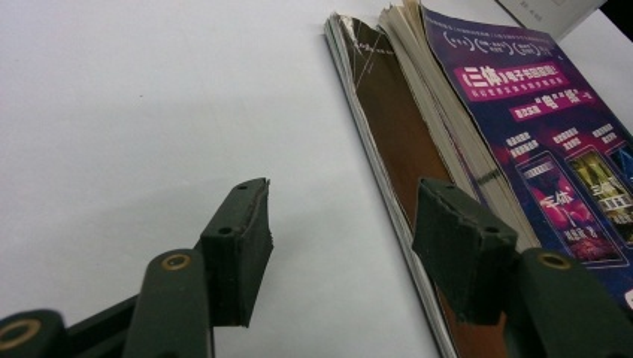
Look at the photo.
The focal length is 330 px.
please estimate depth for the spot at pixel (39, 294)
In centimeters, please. It's roughly 9.6 centimeters from the lens.
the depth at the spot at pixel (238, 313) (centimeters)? 7.2 centimeters from the camera.
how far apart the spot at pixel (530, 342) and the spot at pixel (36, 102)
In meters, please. My estimate is 0.172 meters.
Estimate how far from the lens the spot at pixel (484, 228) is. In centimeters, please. It's roughly 7.2 centimeters from the lens.
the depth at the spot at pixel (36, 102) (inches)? The depth is 4.9 inches.
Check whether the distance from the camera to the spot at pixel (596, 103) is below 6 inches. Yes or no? No.
